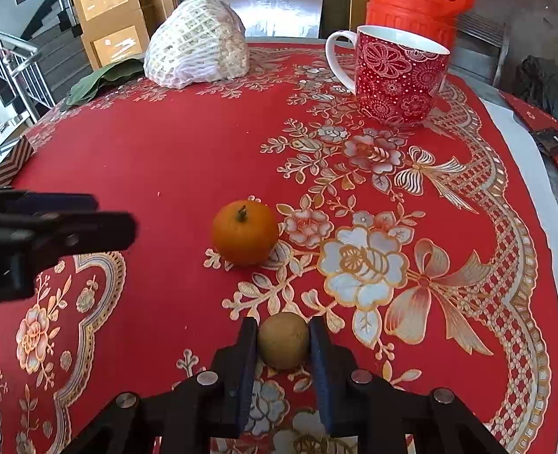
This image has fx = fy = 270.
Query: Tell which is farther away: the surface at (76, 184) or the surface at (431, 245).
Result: the surface at (76, 184)
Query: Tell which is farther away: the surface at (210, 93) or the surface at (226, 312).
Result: the surface at (210, 93)
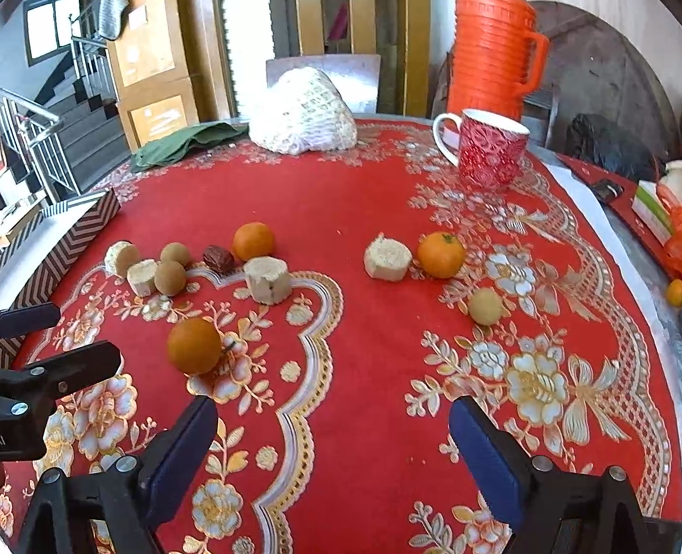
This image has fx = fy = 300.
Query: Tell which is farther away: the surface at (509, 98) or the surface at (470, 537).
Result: the surface at (509, 98)
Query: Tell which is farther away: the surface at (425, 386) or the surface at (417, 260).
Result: the surface at (417, 260)
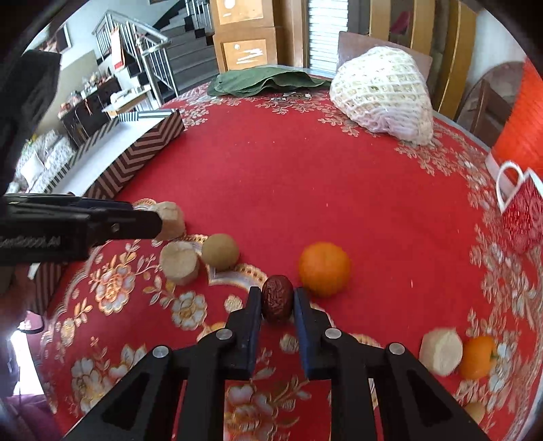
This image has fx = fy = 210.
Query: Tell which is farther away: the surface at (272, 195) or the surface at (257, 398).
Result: the surface at (272, 195)
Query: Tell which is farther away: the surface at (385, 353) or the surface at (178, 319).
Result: the surface at (178, 319)
